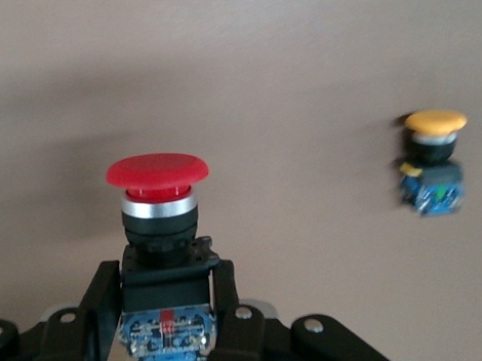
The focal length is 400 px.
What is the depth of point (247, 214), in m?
0.329
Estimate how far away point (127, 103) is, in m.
0.302
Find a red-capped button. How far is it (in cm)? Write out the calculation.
Location: (160, 176)
Opposite edges: (109, 182), (207, 172)
Size in the image = sqrt((207 - 109)**2 + (182 - 172)**2) = 99 px
Real size ~ 3.7 cm
Depth = focal length * real size / size in the image = 400 * 3.7 / 99 = 14.9 cm
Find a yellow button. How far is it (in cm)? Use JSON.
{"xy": [429, 122], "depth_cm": 29.5}
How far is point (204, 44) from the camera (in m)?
0.295
